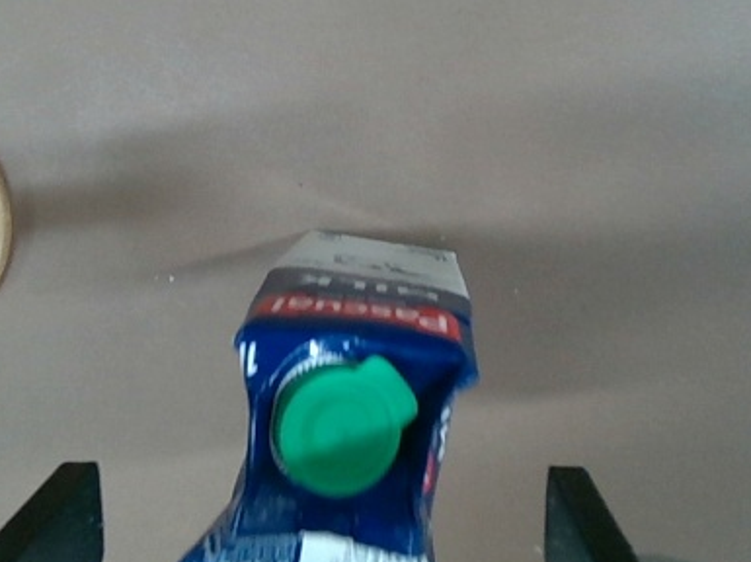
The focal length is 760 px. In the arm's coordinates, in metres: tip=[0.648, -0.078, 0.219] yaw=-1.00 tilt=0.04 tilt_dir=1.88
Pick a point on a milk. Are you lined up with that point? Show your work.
Milk: at (344, 459)
Where the gripper would land: (329, 483)
Offset right in the image ≈ 0.003 m
Offset up in the image ≈ 0.005 m
Image right, in the arm's axes = (cos(yaw), sin(yaw)) = (cos(-1.00), sin(-1.00)) = (0.540, -0.841)
Image up, in the arm's axes = (-sin(yaw), cos(yaw)) = (0.841, 0.540)
Move = offset right × image right + offset up × image up = 0.003 × (0.540, -0.841) + 0.005 × (0.841, 0.540) = (0.006, 0.000) m
Target = tip + move = (0.648, -0.078) + (0.006, 0.000) = (0.654, -0.078) m
Distance to move = √(0.006² + 0.000²) = 0.006 m
Lined up (within 0.02 m)? 0.006 < 0.02, so yes
